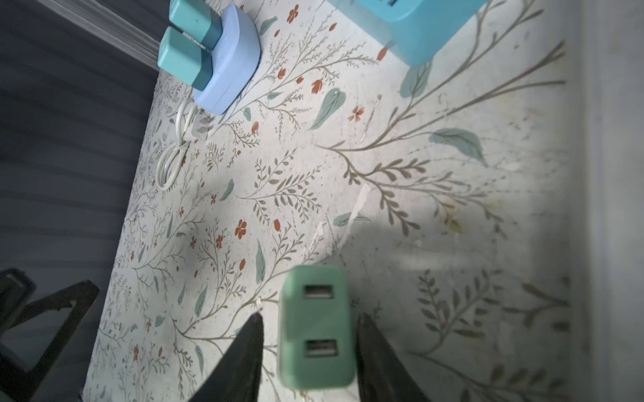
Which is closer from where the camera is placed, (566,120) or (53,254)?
(566,120)

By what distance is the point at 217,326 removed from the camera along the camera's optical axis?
194 millimetres

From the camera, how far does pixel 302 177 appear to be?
0.165 m

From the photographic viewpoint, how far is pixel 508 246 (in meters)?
0.085

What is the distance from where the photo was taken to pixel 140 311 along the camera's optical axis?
1.053ft

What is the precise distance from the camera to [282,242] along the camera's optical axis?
0.164 m

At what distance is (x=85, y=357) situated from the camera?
1.475ft

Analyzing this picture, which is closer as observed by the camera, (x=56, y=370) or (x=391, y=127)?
(x=391, y=127)

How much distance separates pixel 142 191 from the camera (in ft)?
1.476

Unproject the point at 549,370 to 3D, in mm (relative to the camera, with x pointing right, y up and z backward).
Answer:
(77, -53, -73)

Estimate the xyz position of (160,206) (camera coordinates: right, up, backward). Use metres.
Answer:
(-0.238, -0.016, -0.358)

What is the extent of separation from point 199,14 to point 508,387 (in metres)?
0.335

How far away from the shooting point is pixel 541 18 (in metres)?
0.093

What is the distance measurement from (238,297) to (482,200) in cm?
17.5

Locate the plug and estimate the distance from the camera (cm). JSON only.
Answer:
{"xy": [315, 327], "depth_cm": 8.1}

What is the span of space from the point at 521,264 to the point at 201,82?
28.6 centimetres

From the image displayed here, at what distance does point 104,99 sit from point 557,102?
751 millimetres

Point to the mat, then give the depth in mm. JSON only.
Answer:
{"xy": [418, 174], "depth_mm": 112}
